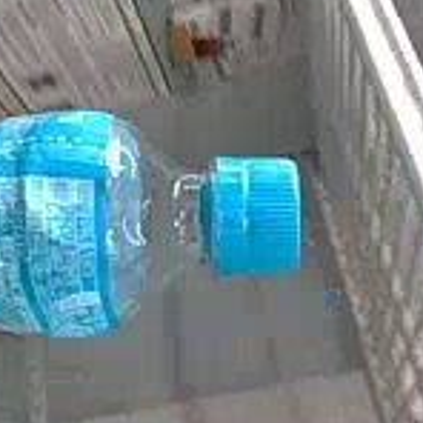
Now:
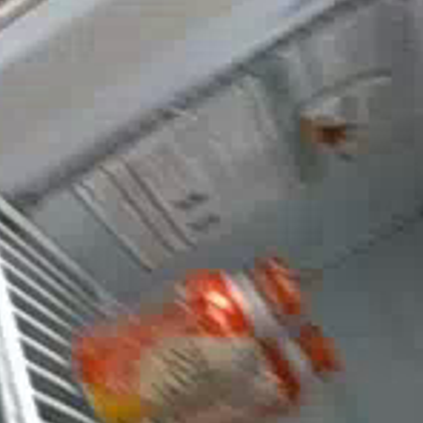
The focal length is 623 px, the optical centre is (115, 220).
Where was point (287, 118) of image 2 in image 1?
[156, 17]
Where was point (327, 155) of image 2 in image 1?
[198, 70]
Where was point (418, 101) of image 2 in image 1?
[305, 35]
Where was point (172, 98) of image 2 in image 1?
out of view
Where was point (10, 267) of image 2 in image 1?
out of view
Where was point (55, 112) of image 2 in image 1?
out of view
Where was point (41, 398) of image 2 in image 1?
out of view
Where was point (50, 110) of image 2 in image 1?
out of view
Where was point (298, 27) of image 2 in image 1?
out of view
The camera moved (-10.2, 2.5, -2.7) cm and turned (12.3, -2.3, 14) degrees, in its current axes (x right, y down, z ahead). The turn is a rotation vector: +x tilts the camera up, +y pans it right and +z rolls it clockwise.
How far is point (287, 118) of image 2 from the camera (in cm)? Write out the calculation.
Same point in image 1: (156, 17)
Lens distortion: small
Corrected for the turn = (156, 17) rotated by (-12.3, 2.3, -14) degrees = (146, 149)
Disparity in x = 146 − 287 = -141 px
Pixels from centre = 146 − 115 = 31 px
Depth = (focal length × move right − pixels from centre × move ahead) ÷ disparity = (623 × (-10.2) − 31 × (-2.7)) ÷ (-141) = (-6354.6 − (-83.7)) ÷ (-141) = -6270.9 ÷ (-141) = 44.5 cm
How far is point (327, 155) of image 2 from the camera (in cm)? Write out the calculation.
Same point in image 1: (198, 70)
Lens distortion: small
Corrected for the turn = (198, 70) rotated by (-12.3, 2.3, -14) degrees = (199, 187)
Disparity in x = 199 − 327 = -128 px
Pixels from centre = 199 − 115 = 84 px
Depth = (focal length × move right − pixels from centre × move ahead) ÷ disparity = (623 × (-10.2) − 84 × (-2.7)) ÷ (-128) = (-6354.6 − (-226.8)) ÷ (-128) = -6127.8 ÷ (-128) = 47.9 cm
